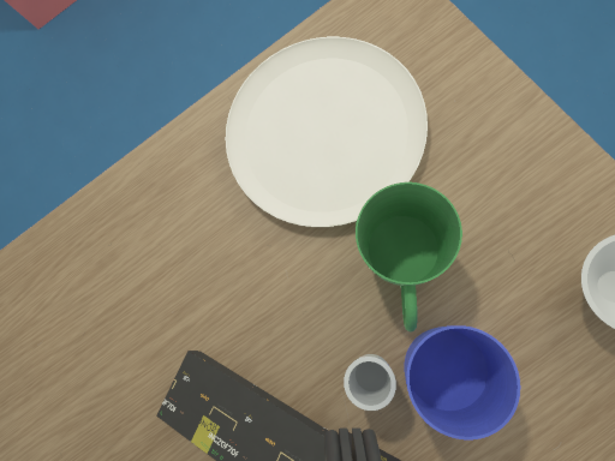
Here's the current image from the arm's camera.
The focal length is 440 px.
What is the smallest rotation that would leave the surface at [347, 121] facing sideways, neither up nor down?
90 deg
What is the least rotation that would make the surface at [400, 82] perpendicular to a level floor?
60 deg
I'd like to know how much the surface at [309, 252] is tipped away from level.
0 deg
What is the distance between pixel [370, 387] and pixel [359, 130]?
26.8 centimeters
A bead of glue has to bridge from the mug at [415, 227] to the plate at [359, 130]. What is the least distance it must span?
0.8 centimeters
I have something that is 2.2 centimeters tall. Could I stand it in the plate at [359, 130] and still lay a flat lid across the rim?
No
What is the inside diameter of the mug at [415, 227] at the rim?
8.3 centimeters
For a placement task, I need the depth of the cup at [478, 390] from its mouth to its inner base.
8.6 centimeters
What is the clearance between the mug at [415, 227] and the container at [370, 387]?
3.3 centimeters
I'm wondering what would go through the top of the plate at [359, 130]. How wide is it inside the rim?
21.8 centimeters
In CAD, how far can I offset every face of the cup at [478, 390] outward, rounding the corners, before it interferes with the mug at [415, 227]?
0.7 centimeters
